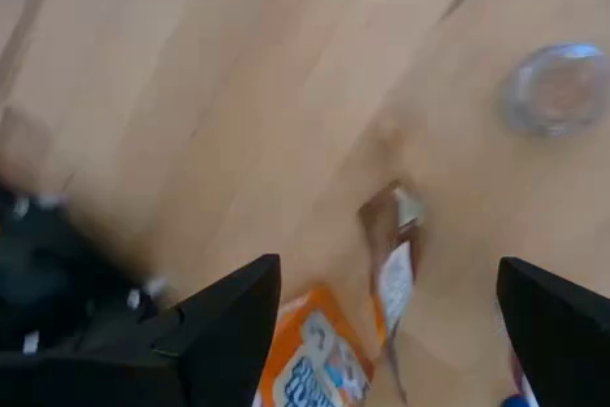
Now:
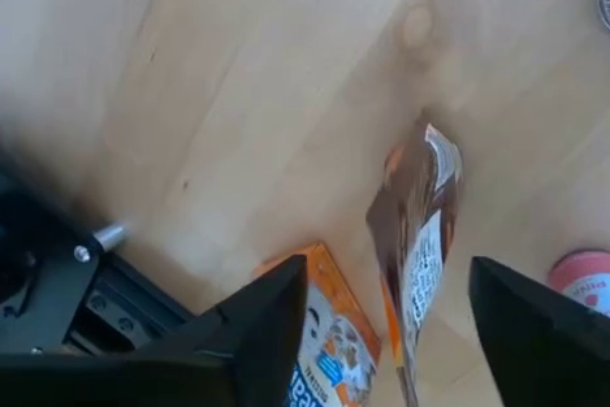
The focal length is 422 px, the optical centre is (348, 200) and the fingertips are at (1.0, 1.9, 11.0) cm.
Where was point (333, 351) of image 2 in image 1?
[335, 363]
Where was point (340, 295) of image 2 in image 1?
[340, 323]
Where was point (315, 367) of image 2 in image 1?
[322, 370]
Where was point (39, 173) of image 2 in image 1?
[103, 238]
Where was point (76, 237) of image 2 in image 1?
[130, 286]
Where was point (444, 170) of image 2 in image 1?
[407, 213]
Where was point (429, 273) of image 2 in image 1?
[401, 285]
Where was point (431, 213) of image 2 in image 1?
[398, 244]
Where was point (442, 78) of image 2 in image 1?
[407, 159]
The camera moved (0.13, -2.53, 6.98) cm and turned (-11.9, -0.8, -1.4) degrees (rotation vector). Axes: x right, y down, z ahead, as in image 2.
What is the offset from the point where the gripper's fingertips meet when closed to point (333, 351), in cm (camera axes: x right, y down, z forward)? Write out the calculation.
Match in image 1: (335, 363)
Lens distortion: small
Corrected for the turn = (335, 363) rotated by (11.9, 0.8, 1.4) degrees = (339, 268)
Disparity in y = 268 - 351 = -83 px
Pixels from centre = 268 - 200 = 68 px
Depth = (focal length · move down - pixels from centre · move ahead) / disparity = (422 · (-2.53) - 68 · 6.98) / (-83) = (-1067.66 - 474.64) / (-83) = -1542.3 / (-83) = 18.6 cm
Right of the camera = (x - centre x) · depth / focal length = (333 - 348) · 18.6 / 422 = -0.7 cm
Down from the camera = (y - centre y) · depth / focal length = (351 - 200) · 18.6 / 422 = 6.7 cm
From the fingertips = (right, down, depth) - fingertips = (-0.7, 6.7, 18.6) - (1.0, 1.9, 11.0) = (-1.7, 4.8, 7.6) cm
Between the fingers? no
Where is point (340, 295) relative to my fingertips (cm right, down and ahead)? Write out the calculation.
Match in image 1: (340, 323)
Lens distortion: small
Corrected for the turn = (340, 323) rotated by (11.9, 0.8, 1.4) degrees = (344, 232)
Disparity in y = 232 - 295 = -63 px
Pixels from centre = 232 - 200 = 32 px
Depth = (focal length · move down - pixels from centre · move ahead) / disparity = (422 · (-2.53) - 32 · 6.98) / (-63) = (-1067.66 - 223.36) / (-63) = -1291.02 / (-63) = 20.5 cm
Right of the camera = (x - centre x) · depth / focal length = (340 - 348) · 20.5 / 422 = -0.4 cm
Down from the camera = (y - centre y) · depth / focal length = (295 - 200) · 20.5 / 422 = 4.6 cm
From the fingertips = (right, down, depth) - fingertips = (-0.4, 4.6, 20.5) - (1.0, 1.9, 11.0) = (-1.4, 2.7, 9.5) cm
Between the fingers? no
